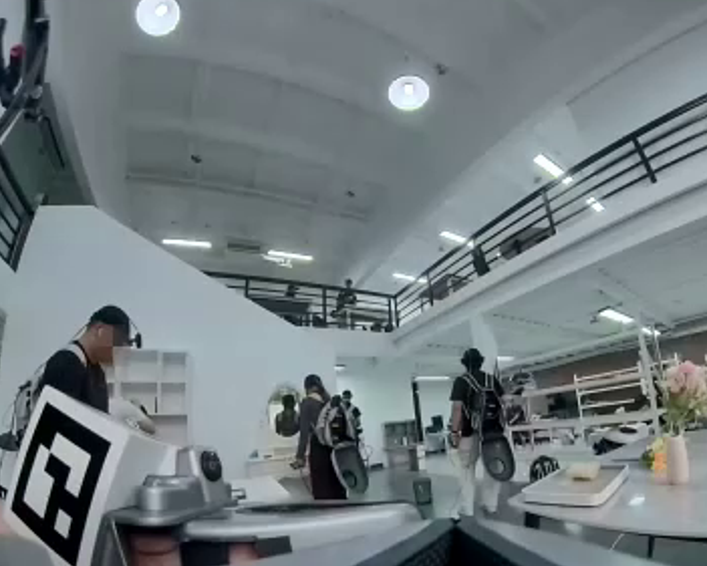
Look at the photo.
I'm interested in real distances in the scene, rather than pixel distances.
If I drew a straight line from point (361, 131) to point (315, 109), how long would it be? Tell me briefly.
=> Straight-line distance, point (361, 131) to point (315, 109): 0.84 metres.
Find the distance between point (315, 109) and the camera. Use a full sentence.
=> Along the camera's viewing axis, point (315, 109) is 5.19 metres out.
Which of point (691, 272) or point (262, 238) is the shorter distance from the camera? Use a full sentence.
=> In the depth comparison of point (691, 272) and point (262, 238), the closer one is point (691, 272).
Work out whether point (270, 204) or point (562, 194) is the more distant one. Use a full sentence.
=> Between point (270, 204) and point (562, 194), the more distant from the lens is point (270, 204).
